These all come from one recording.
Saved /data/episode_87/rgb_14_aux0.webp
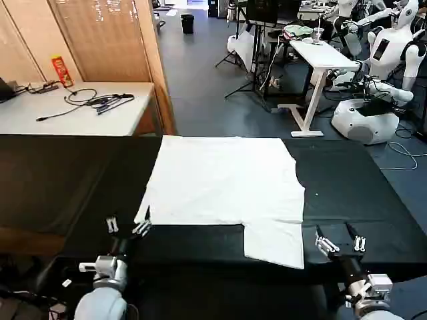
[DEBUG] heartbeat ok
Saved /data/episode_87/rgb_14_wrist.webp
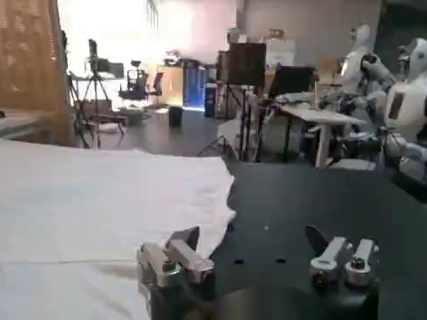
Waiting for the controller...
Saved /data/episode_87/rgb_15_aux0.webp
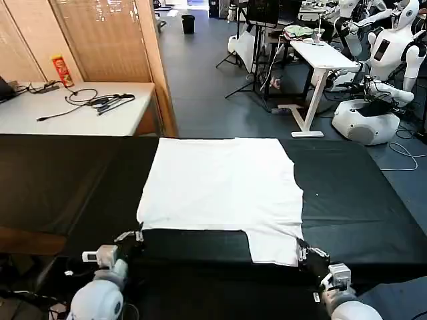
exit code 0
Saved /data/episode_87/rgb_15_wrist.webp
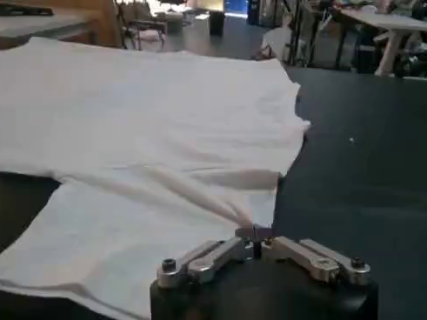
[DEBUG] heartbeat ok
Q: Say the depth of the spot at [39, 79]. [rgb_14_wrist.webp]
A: About 1.47 m
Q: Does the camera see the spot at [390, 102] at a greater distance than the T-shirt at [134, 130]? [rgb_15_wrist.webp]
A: Yep
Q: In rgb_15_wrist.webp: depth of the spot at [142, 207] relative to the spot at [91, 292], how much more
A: About 0.07 m
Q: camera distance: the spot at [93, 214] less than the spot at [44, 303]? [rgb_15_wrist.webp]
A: Nope
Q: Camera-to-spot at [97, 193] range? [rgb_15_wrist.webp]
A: About 0.25 m
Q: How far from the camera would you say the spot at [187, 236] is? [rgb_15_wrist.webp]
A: About 0.22 m
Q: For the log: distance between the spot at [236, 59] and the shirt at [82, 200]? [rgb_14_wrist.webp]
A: About 2.04 m
